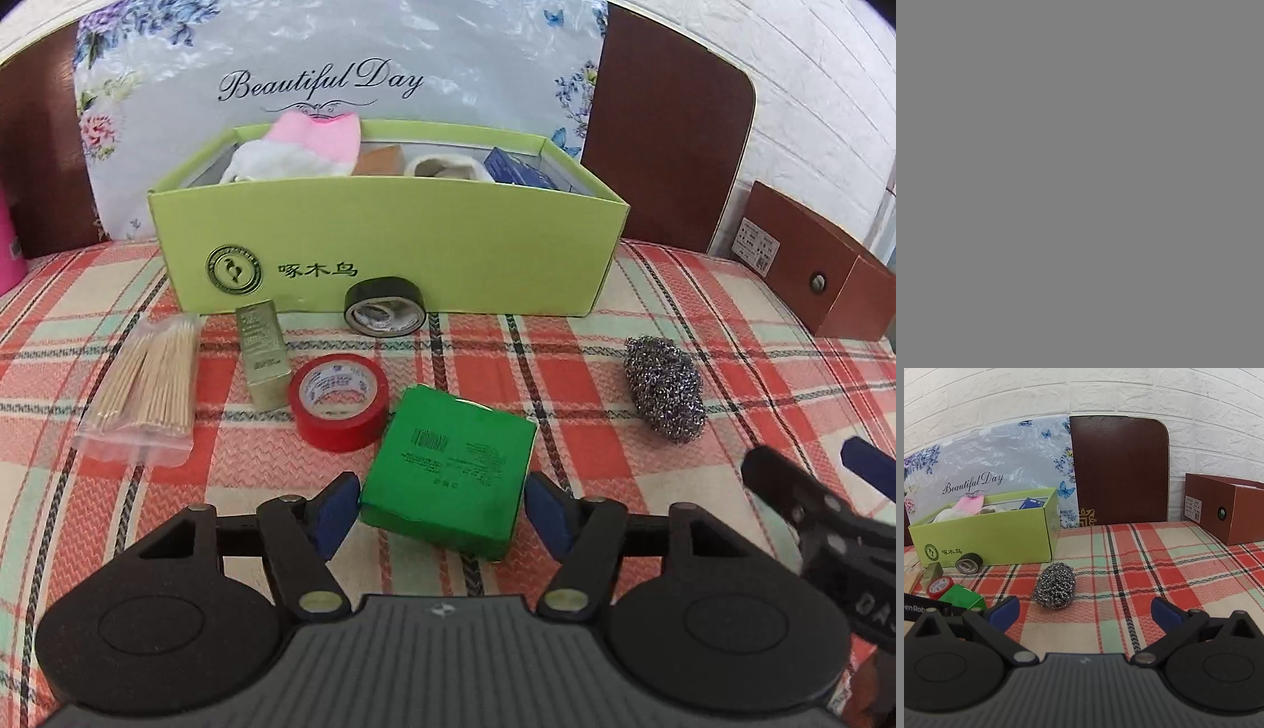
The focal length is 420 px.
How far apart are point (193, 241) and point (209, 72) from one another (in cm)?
18.9

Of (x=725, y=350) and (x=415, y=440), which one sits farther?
(x=725, y=350)

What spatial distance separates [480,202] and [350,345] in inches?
4.22

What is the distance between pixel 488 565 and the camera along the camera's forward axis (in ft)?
0.51

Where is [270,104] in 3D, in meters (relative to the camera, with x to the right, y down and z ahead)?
(-0.144, -0.231, 0.272)

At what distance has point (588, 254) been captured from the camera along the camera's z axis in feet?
0.78

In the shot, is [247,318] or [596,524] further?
[247,318]

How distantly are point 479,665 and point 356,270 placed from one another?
217 millimetres

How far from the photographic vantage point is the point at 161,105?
242 mm

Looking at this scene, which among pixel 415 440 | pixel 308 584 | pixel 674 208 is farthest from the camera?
pixel 674 208

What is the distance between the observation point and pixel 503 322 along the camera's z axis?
26.2 centimetres

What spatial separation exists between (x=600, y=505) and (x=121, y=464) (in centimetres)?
21.0

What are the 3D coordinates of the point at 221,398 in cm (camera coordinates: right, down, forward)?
(-11.5, 1.0, 19.5)

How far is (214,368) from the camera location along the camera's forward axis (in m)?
0.21

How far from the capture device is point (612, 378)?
9.53 inches

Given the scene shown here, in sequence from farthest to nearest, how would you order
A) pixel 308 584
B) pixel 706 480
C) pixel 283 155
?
pixel 283 155 > pixel 706 480 > pixel 308 584

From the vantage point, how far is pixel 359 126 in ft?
0.94

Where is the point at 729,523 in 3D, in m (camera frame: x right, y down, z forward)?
(0.156, 0.078, 0.176)

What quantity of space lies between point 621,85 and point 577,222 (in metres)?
0.22

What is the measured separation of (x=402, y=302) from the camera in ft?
0.76

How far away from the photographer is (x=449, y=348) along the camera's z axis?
9.43 inches

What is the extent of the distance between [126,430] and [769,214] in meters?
0.63
